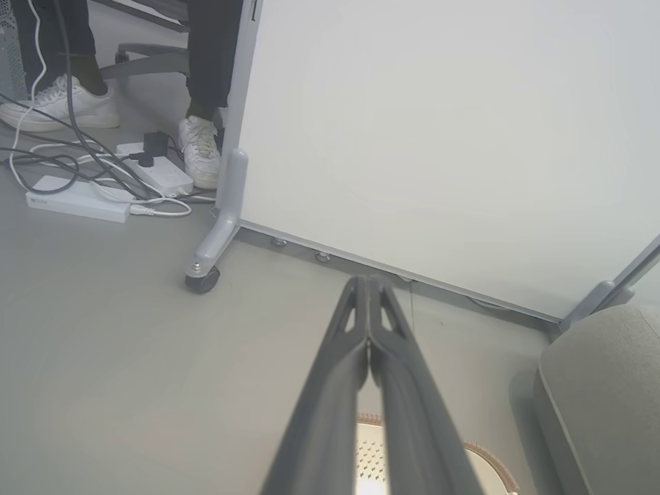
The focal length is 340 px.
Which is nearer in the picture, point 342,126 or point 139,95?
point 342,126

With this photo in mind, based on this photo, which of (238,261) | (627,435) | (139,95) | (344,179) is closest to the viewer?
(627,435)

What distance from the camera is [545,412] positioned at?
0.609m

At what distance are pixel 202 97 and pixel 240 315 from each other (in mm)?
626

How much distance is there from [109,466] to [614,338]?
2.593 ft

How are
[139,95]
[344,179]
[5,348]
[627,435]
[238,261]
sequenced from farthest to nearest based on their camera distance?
1. [139,95]
2. [238,261]
3. [344,179]
4. [5,348]
5. [627,435]

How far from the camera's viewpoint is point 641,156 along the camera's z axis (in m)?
0.619

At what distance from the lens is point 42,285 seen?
653 millimetres

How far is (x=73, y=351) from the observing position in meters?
0.575

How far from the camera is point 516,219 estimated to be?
738mm

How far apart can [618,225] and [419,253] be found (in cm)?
46.8

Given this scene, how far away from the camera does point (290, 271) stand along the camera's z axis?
2.828 feet

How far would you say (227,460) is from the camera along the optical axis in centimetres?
50.4

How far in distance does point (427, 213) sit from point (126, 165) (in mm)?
799

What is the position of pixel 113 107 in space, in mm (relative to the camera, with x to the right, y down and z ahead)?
(-668, -435, 1148)

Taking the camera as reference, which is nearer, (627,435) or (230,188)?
(627,435)

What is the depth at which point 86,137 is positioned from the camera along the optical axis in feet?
3.476

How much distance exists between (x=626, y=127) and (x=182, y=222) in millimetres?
1000

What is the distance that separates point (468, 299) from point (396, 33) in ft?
2.385

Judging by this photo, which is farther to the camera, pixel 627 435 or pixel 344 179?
pixel 344 179

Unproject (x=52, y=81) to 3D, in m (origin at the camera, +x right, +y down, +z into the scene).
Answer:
(-0.770, -0.463, 1.031)

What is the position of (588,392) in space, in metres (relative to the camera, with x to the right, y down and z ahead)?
(0.441, 0.249, 0.519)

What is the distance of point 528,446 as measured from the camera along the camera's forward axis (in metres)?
0.638
